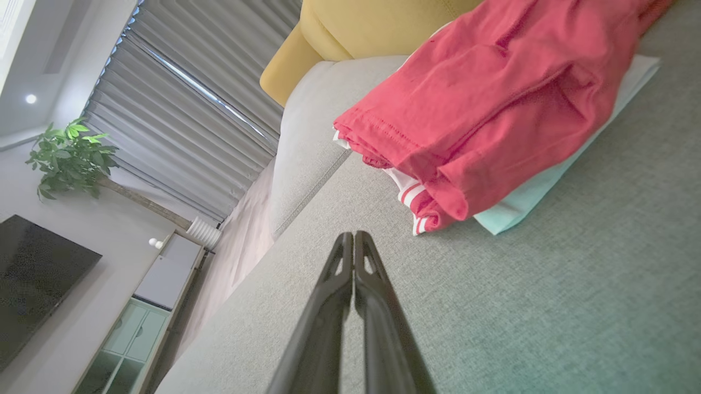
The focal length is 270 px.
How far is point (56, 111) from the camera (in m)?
2.938
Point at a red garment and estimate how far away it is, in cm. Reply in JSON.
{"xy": [493, 104], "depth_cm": 13.1}
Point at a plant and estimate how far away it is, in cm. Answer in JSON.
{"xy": [71, 159], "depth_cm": 252.7}
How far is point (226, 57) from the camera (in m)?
3.055
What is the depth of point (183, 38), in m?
2.901
